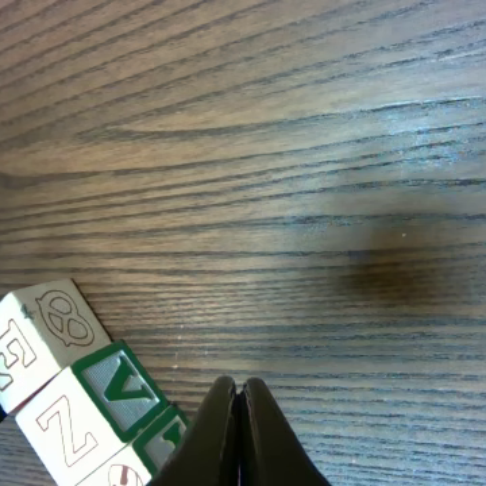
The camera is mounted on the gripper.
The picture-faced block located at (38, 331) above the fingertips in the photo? yes
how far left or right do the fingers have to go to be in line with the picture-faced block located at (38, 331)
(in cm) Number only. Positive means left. 6.2
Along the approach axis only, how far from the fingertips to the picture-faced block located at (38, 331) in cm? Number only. 4.0
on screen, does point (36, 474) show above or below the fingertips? below
